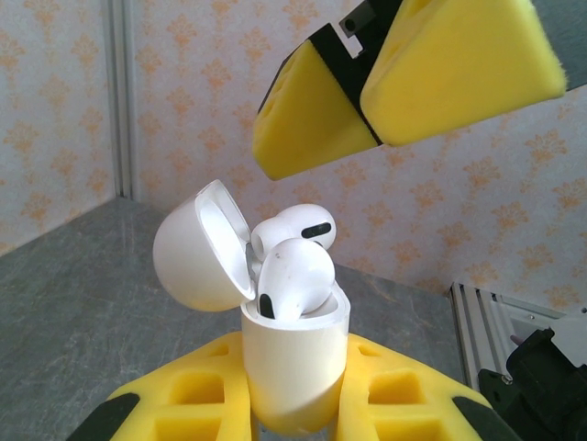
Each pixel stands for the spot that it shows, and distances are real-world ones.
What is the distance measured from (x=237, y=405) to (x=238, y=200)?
704 mm

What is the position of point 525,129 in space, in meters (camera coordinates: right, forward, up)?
(0.366, 0.554, 0.143)

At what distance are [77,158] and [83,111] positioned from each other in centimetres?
8.8

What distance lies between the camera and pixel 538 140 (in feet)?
1.821

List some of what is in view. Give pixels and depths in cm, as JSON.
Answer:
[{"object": "white case", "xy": [293, 377], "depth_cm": 7.1}]

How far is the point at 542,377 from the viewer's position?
0.350 metres

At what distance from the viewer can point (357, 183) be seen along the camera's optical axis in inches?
26.31

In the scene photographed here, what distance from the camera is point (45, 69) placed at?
568 millimetres

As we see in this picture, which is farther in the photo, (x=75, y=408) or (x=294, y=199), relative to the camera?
(x=294, y=199)

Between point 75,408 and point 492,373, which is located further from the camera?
point 492,373

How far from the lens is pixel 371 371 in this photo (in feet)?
0.254

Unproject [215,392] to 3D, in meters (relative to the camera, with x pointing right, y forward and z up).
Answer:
(-0.016, 0.076, -0.036)

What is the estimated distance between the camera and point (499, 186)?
0.600m

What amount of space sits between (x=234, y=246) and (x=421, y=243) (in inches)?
25.87

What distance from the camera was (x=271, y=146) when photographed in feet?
0.475

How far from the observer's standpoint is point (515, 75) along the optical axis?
0.243 feet

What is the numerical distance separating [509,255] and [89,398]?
2.215 feet

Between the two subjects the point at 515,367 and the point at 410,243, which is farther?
the point at 410,243
